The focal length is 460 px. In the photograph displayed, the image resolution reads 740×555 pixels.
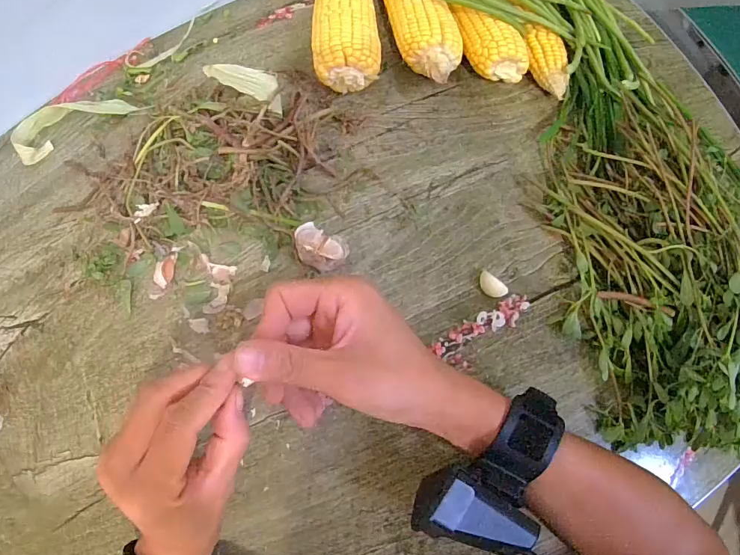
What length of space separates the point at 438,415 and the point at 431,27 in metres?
0.277

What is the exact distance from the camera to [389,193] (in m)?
0.333

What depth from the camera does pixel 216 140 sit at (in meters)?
0.332

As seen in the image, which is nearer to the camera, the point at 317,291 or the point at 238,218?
the point at 317,291

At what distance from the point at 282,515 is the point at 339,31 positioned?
0.349 metres

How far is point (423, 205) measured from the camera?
0.329m

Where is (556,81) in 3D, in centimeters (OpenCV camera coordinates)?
(15.8, -16.0, 33.0)

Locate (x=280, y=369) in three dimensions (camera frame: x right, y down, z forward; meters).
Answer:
(-0.043, 0.045, 0.219)

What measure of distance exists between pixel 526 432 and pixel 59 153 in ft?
1.489

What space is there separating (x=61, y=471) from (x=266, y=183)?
0.274 metres

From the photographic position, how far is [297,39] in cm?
38.9

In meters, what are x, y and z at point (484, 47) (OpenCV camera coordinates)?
(0.097, -0.178, 0.321)

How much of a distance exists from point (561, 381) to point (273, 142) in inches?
10.39

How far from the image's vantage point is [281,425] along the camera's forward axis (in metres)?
0.286

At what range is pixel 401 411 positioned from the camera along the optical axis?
233 mm

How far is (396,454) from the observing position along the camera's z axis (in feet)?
0.916

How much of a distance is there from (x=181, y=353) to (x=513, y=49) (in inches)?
13.31

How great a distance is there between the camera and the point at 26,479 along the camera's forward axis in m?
0.269

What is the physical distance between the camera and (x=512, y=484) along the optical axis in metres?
0.231
